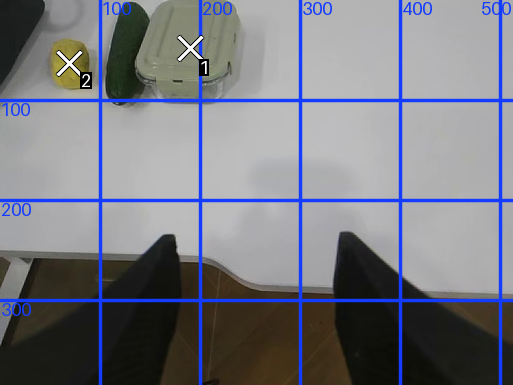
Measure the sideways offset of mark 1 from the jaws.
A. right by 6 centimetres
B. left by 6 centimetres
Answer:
B.
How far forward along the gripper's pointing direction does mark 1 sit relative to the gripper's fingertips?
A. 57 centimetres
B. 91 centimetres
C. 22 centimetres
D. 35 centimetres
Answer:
D.
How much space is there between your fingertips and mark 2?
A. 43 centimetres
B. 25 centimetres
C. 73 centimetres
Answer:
A.
